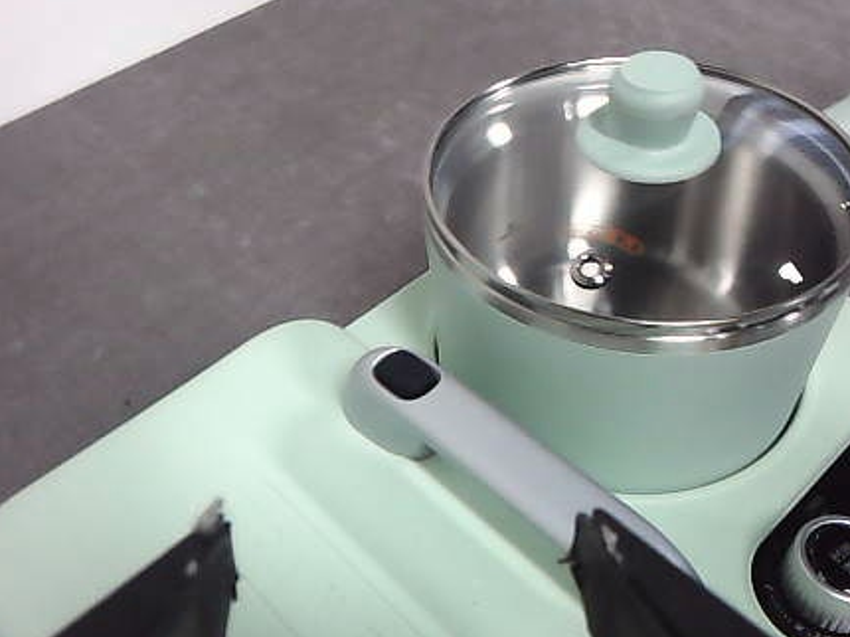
Query: In gripper-forward terms, how far away is the small steamer @ (631, 396) from the tips? No need to be exact. Spell it out.
Result: Sixteen centimetres.
Query: In gripper-forward terms, how far away is the flat griddle cover @ (335, 624) from the tips? No need to be exact. Spell it out.
Result: Twelve centimetres.
Query: How far above or below the gripper's pointing line does the flat griddle cover @ (335, 624) sit in the in-hand camera? No need to be exact. Spell it out.
Result: Down by eleven centimetres.
Query: The flat griddle cover @ (335, 624) sideways from the fingers: how far? No need to be exact. Spell it out.
Result: Left by two centimetres.
Query: Left/right offset of the small steamer @ (631, 396) with respect to the end effector? No need to be exact. Spell it out.
Result: Right by seven centimetres.
